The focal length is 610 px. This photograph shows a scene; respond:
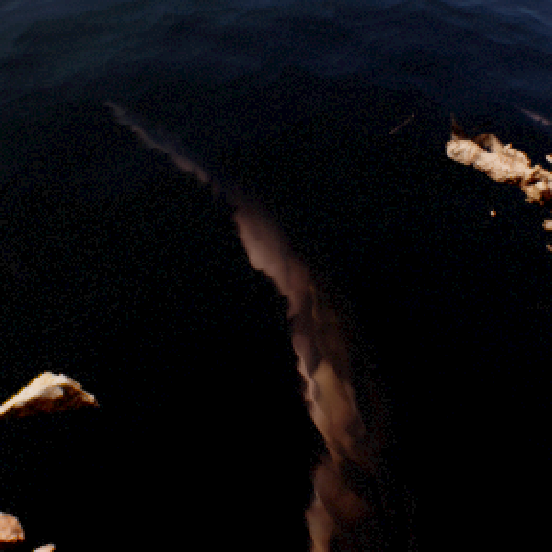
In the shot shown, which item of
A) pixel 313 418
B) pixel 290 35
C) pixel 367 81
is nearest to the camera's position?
pixel 313 418

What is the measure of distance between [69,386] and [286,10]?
36527 mm

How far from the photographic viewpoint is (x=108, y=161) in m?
35.5

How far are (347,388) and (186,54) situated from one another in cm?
2780

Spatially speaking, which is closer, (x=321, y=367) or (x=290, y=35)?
(x=321, y=367)

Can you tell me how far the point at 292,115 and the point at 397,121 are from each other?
7.36 m

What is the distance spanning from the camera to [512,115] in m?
42.5

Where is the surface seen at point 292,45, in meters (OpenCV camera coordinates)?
(1.25, -18.21, 45.78)

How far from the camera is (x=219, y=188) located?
115ft

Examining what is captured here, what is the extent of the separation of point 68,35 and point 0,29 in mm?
4665

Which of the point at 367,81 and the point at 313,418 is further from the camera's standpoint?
the point at 367,81

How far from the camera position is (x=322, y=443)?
26407 millimetres

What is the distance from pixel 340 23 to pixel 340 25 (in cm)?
33

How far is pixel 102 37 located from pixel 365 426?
3345cm

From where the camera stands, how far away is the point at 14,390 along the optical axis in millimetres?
26680

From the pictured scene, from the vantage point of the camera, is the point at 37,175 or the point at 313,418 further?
the point at 37,175

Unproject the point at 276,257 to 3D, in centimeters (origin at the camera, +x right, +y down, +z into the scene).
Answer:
(10, -113, 3213)

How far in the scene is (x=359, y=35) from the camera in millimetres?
47904

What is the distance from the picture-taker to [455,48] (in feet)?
158

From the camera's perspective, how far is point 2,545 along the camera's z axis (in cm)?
2317

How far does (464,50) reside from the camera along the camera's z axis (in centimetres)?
4811

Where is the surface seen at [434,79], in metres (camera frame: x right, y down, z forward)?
(12.22, -15.14, 44.71)

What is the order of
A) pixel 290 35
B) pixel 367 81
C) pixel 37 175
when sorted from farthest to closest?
pixel 290 35
pixel 367 81
pixel 37 175
